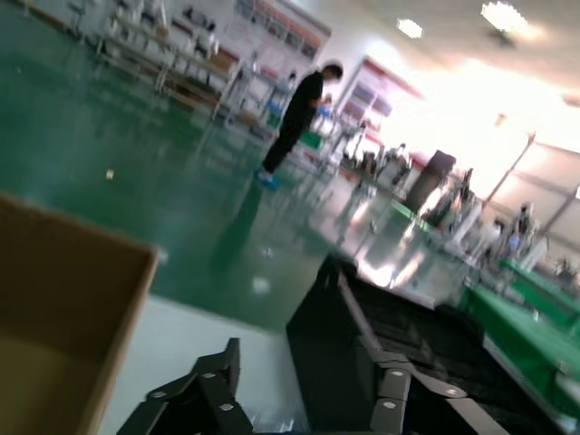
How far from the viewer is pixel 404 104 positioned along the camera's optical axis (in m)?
7.098

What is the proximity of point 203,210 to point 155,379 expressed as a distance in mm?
2587

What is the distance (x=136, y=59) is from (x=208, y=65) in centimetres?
120.3

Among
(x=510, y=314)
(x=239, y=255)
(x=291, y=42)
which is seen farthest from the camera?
(x=291, y=42)

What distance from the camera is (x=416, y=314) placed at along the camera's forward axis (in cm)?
63.2

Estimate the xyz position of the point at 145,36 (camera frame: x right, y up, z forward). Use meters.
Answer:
(-2.367, 2.985, 5.867)

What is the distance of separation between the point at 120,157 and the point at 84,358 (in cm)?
293.7

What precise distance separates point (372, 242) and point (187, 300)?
130.85 inches

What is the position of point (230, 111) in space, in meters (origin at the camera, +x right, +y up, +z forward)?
(-1.066, 1.964, 6.650)

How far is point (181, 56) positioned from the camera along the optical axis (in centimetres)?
601.3

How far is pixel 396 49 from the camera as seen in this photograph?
22.757ft

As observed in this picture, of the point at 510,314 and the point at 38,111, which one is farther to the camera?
the point at 38,111

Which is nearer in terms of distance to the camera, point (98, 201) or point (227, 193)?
point (98, 201)

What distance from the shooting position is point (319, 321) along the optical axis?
540mm

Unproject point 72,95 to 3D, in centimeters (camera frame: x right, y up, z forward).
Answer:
(-225.4, 126.4, 369.6)

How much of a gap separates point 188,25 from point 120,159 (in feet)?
14.280

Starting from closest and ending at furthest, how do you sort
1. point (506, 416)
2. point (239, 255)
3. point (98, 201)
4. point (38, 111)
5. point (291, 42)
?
point (506, 416) → point (98, 201) → point (239, 255) → point (38, 111) → point (291, 42)

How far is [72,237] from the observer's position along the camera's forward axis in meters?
0.328

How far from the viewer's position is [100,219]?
2079 millimetres

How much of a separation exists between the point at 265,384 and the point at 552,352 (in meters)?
1.486

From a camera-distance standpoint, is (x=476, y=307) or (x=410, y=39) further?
(x=410, y=39)

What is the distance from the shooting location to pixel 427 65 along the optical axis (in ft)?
23.149

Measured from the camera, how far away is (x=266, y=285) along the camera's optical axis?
2417mm
